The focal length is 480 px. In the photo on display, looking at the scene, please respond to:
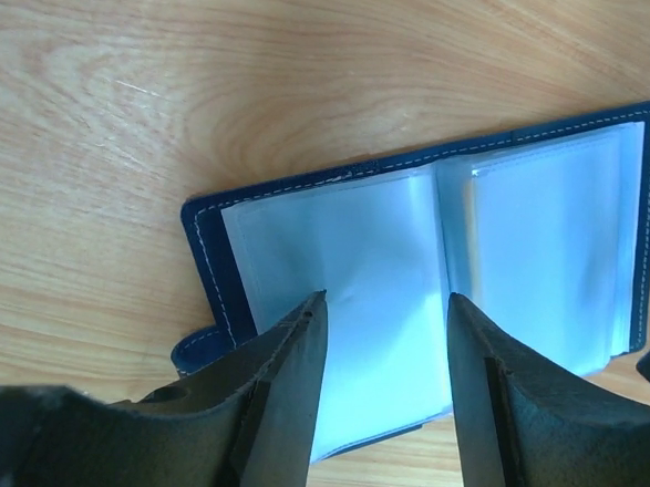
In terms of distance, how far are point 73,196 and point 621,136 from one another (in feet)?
0.555

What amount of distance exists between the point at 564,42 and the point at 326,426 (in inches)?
5.90

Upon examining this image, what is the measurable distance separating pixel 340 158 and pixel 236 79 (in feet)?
0.117

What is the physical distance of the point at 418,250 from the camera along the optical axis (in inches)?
6.03

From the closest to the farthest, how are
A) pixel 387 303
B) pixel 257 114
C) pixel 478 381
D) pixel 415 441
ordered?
pixel 478 381
pixel 257 114
pixel 387 303
pixel 415 441

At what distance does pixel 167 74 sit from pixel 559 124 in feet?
0.387

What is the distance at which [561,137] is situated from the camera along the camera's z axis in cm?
14.9

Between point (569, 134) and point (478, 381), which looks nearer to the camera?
point (478, 381)

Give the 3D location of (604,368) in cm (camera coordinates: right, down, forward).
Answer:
(12.2, 5.5, 19.4)

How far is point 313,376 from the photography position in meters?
0.115

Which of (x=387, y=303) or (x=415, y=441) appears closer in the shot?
(x=387, y=303)

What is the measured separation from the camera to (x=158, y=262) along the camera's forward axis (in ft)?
0.477

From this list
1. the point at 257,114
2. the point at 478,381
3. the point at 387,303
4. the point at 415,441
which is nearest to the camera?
the point at 478,381

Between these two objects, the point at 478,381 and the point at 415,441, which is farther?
the point at 415,441

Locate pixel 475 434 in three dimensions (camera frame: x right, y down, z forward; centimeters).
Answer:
(2.9, 3.7, 8.8)

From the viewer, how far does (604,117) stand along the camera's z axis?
0.489ft

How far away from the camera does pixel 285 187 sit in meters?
0.142

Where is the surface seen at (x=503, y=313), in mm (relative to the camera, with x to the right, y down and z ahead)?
(63, 25, 162)

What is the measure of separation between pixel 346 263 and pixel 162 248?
53 mm

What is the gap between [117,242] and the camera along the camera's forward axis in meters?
0.142

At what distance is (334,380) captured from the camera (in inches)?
6.43

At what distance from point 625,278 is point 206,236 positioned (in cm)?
15.4

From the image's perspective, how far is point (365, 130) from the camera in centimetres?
14.1
